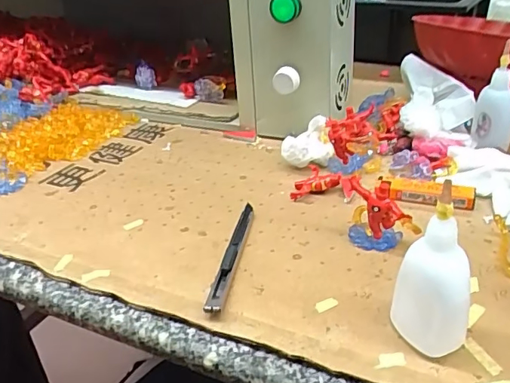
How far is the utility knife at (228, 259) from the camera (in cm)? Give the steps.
Edge pixels: (249, 203), (211, 313)
True span across the line of sight ≈ 8.8 cm
Span in pixels = √((249 − 211)² + (313 − 203)²) = 116 px
Focal length ≈ 510 px
Distance from the camera = focal length × true span ÷ span in pixels = 510 × 8.8 ÷ 116 = 38.7 cm
